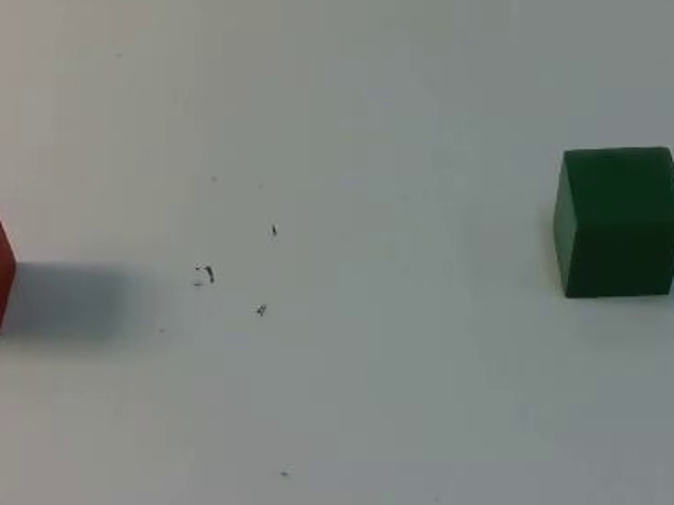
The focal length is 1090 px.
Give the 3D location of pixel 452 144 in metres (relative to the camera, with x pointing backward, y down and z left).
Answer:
(-0.603, -0.058, -0.062)

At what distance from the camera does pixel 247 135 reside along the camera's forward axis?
0.618 meters

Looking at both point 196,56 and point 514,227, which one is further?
point 196,56

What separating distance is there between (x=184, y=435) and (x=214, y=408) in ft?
0.062

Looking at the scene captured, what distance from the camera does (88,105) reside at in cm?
64.4

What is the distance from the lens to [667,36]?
0.662 meters

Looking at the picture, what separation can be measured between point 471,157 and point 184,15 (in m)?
0.222

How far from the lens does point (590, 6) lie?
0.688m

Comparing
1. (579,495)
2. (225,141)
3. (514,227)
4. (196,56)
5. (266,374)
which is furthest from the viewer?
(196,56)

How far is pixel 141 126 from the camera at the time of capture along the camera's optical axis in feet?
2.060

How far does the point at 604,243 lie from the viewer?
0.493 meters

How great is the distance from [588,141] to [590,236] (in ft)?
0.406

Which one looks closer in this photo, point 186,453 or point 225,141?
point 186,453

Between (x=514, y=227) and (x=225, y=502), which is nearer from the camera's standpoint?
(x=225, y=502)

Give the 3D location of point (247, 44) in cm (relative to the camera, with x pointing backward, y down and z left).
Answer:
(-67.9, -12.6, 5.4)

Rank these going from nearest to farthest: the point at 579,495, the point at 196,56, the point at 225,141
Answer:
1. the point at 579,495
2. the point at 225,141
3. the point at 196,56

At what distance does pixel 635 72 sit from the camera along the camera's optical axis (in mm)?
640

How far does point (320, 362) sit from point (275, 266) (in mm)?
66

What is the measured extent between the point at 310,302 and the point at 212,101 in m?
0.170

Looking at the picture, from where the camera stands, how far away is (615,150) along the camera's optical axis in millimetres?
518

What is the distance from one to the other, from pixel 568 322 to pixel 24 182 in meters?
0.298

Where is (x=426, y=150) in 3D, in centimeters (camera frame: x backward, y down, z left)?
(-60.2, -5.5, -4.9)

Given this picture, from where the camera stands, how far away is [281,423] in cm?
47.5
